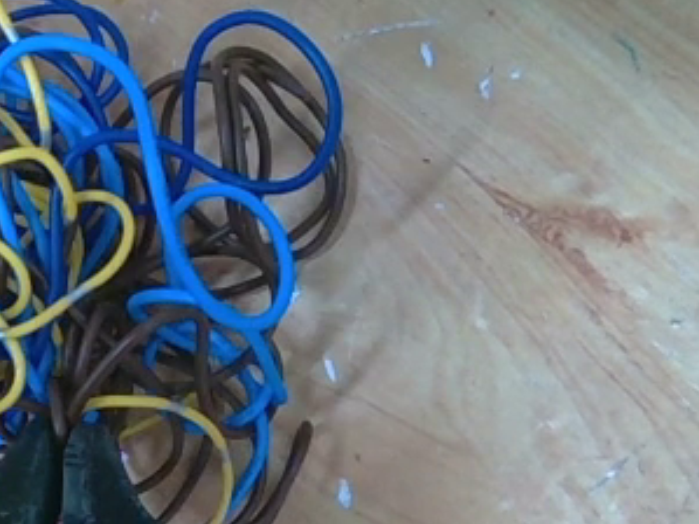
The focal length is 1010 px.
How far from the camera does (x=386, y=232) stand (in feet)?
0.575

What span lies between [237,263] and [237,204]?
0.014 m

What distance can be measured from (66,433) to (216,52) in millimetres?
78

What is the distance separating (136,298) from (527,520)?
73 mm

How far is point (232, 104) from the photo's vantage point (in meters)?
0.174

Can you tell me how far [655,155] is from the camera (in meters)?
0.172

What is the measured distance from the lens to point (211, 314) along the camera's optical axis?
0.481ft

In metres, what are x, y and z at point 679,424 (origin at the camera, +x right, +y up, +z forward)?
(0.049, -0.025, 0.169)

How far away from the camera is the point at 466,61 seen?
0.176 m

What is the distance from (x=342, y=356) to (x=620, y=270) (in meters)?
0.045

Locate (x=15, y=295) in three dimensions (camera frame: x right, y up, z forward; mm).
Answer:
(-49, -5, 141)

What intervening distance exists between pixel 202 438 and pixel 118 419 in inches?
0.71

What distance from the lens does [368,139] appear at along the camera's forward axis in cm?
17.7

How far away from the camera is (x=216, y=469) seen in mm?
172

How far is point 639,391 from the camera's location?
0.170m

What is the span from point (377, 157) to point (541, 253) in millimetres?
30

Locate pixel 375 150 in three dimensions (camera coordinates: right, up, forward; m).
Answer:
(0.003, 0.019, 0.176)

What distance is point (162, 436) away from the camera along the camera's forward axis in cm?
17.2
